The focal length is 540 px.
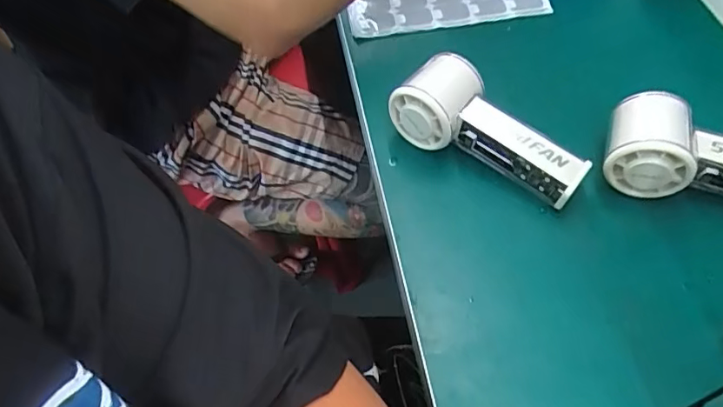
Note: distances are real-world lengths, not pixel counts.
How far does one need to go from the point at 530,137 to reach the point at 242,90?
1.481 ft

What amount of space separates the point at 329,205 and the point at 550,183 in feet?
1.497

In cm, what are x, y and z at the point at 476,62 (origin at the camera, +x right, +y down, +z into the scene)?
(12.5, -15.3, 58.5)

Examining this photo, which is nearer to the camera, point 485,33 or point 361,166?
point 485,33

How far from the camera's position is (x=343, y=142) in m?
0.726

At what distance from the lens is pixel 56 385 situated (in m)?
0.188

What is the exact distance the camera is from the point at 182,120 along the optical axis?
27.43 inches

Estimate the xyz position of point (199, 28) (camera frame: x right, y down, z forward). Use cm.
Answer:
(-20.4, -22.1, 68.2)

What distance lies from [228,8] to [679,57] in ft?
1.689

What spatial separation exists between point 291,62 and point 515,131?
0.475m

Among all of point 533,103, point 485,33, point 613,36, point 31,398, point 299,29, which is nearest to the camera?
point 31,398

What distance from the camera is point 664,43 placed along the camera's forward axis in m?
0.615

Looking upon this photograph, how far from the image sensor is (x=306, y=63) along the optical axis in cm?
81.3

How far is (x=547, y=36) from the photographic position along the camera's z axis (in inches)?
22.05

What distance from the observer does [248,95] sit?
2.427 ft

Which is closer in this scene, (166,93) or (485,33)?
(485,33)

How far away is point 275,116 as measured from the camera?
0.738 m

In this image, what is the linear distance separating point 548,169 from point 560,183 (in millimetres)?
14

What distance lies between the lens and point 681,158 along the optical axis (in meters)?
0.370

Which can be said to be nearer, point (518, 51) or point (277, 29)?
point (277, 29)

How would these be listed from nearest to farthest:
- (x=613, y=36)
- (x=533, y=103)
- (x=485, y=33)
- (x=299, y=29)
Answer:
(x=299, y=29) → (x=485, y=33) → (x=613, y=36) → (x=533, y=103)

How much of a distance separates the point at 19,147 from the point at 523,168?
0.325m

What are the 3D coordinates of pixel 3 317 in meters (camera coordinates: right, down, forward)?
(-0.113, 0.036, 0.170)
